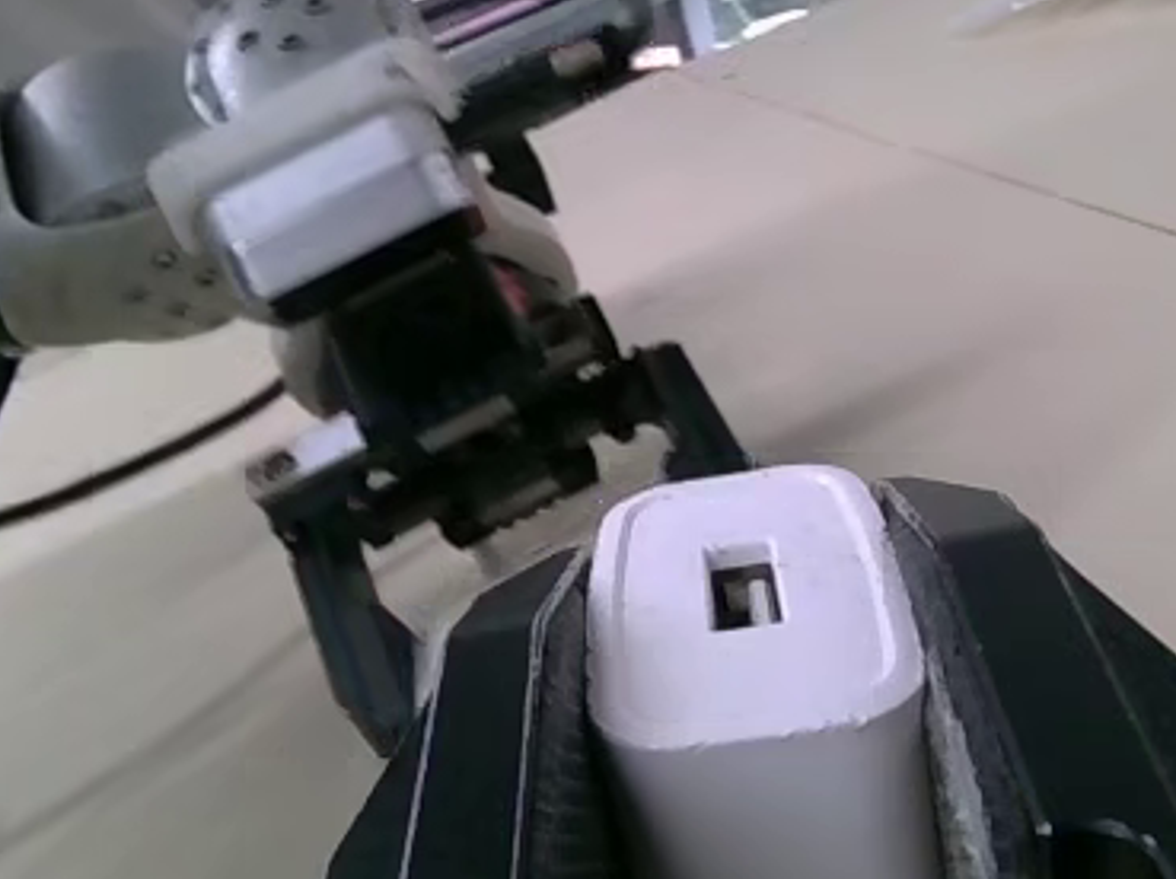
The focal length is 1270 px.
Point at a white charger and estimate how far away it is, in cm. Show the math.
Location: (766, 759)
Opposite edges: (635, 839), (929, 781)
Span in the image = sqrt((929 - 635)^2 + (839 - 781)^2) = 300 px
True span ≈ 1.9 cm
Depth = focal length * true span / span in the image = 1270 * 1.9 / 300 = 8.0 cm
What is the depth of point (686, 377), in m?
0.255
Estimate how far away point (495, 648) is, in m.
0.078
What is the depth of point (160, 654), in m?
0.327
